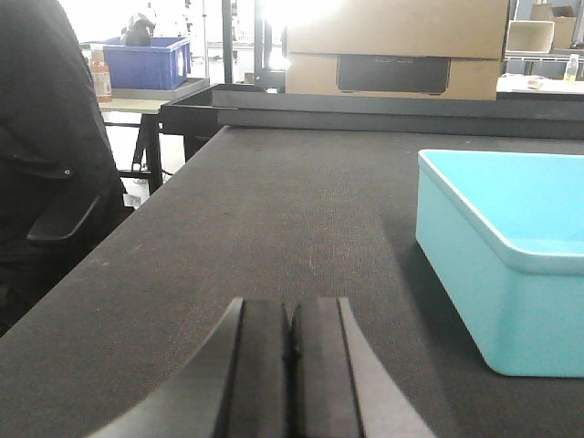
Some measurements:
### depth from camera for the spot at (x=220, y=302)
In millimetres, please. Number only.
382

### Need depth of the spot @ (x=54, y=173) from the camera. In millimetres, please. Number only.
901

### Let me know the depth of the spot at (x=244, y=286). In millimetres, please. Number only.
407

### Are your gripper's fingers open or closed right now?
My gripper looks closed, with its two fingers almost touching.

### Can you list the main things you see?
Gripper fingers, dark tabletop, two bins, cardboard box, bottles, dark fabric-like object

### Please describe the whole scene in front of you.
I'm looking across a mostly bare dark tabletop, with my gripper fingers at the bottom of the view and a light turquoise bin on the right. A large cardboard box sits past the far edge of the table, and a dark, fabric-like object is on the left. In the bright background there is a blue bin on another surface, along with a few bottles.

